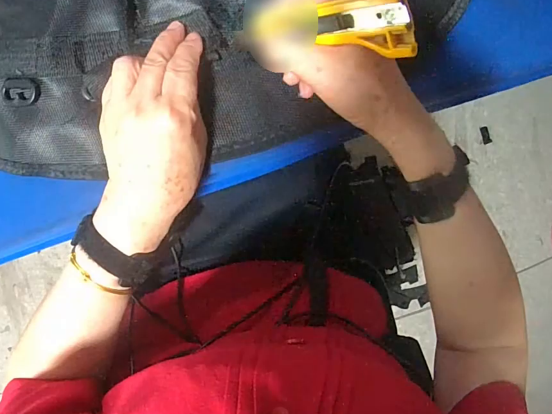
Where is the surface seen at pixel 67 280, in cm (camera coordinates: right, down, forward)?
(-16.9, 6.0, 28.8)

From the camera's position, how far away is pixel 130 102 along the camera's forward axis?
0.845 feet

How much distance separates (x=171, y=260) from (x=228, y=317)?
3.41 inches

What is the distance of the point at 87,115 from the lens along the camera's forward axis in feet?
0.973

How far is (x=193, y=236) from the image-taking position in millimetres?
413

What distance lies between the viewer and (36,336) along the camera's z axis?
284 mm

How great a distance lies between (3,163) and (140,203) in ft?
0.524

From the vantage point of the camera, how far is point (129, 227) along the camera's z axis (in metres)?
0.280

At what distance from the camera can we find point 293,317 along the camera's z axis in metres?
0.369

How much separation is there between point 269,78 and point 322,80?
79 mm

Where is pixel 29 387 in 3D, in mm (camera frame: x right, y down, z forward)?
(-202, 156, 263)

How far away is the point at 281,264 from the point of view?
0.408 m

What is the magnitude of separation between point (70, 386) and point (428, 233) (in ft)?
1.066

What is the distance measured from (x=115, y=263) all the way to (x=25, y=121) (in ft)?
0.512

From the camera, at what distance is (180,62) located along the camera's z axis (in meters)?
0.274

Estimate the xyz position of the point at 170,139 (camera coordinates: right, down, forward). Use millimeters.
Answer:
(-70, -46, 261)

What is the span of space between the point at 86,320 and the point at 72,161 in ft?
0.452

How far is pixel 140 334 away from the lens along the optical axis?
35.6 centimetres
